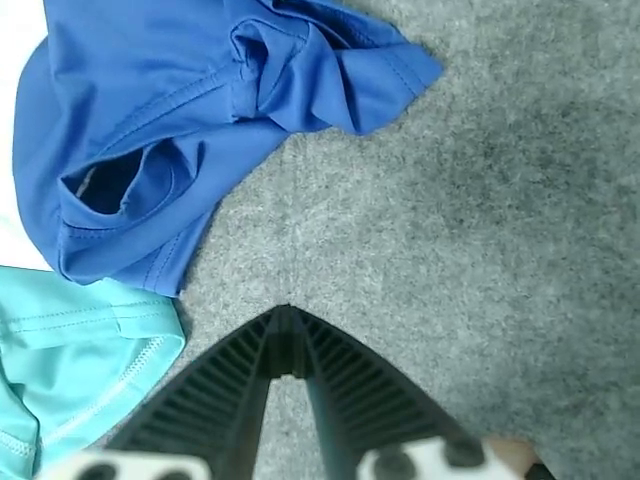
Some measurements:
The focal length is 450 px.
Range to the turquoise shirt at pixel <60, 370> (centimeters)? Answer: 25.5 centimeters
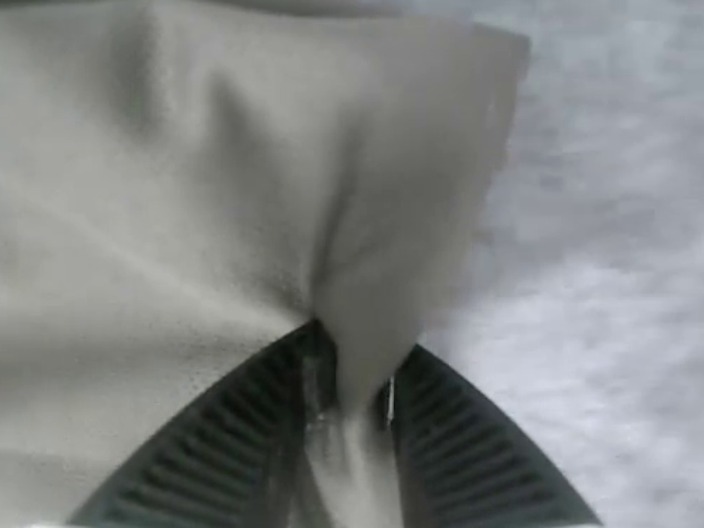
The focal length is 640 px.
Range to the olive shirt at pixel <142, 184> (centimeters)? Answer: 11.7 centimeters
